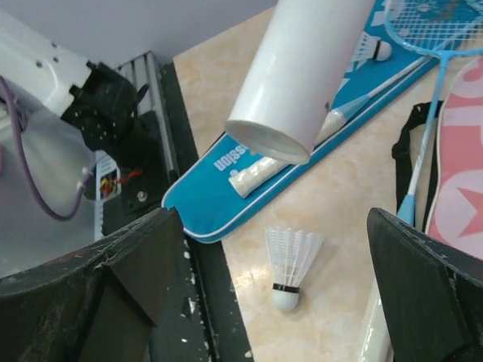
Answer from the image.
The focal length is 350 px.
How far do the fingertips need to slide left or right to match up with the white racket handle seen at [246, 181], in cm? Something like 3.4 cm to the left.
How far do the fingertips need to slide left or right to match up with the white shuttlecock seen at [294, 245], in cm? Something like 1.9 cm to the right.
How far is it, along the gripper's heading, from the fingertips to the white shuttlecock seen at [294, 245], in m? Approx. 0.084 m.
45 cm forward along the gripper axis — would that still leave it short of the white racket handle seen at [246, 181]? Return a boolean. false
